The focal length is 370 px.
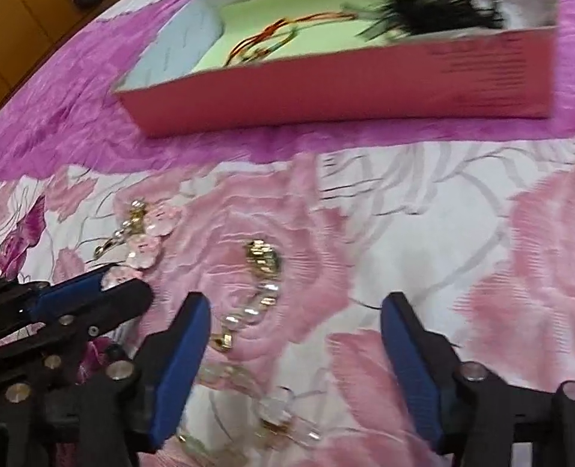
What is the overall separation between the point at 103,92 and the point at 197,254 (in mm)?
277

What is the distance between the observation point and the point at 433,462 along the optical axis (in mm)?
95

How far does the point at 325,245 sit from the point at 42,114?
43.8 centimetres

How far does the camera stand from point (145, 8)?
1.720 feet

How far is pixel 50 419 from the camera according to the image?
0.212 feet

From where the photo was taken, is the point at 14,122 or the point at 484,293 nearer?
the point at 484,293

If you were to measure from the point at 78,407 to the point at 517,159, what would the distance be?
18.3 centimetres

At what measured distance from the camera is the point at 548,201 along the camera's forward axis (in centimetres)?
12.4

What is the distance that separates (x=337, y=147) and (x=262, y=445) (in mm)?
142

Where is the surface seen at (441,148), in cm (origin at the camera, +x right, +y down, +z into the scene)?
(7.2, -3.9, 15.9)

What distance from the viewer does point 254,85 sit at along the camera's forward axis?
0.591 feet

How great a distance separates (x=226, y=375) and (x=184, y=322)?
5.2cm

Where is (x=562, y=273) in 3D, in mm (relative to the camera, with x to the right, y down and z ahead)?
(101, 17, 108)

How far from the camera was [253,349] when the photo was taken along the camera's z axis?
0.474 ft

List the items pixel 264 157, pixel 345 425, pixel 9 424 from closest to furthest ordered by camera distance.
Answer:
pixel 9 424 → pixel 345 425 → pixel 264 157

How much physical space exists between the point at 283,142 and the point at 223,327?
0.106 metres

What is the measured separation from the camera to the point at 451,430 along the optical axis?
0.064 m

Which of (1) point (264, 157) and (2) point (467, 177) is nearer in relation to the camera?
(2) point (467, 177)

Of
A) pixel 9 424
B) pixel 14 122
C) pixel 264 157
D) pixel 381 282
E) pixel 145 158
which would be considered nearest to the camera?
pixel 9 424

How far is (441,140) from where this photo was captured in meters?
0.162

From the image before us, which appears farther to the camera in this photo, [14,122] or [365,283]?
[14,122]

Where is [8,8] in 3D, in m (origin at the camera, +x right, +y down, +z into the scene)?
(-1.470, -1.133, 1.231)

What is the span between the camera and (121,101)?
0.738ft
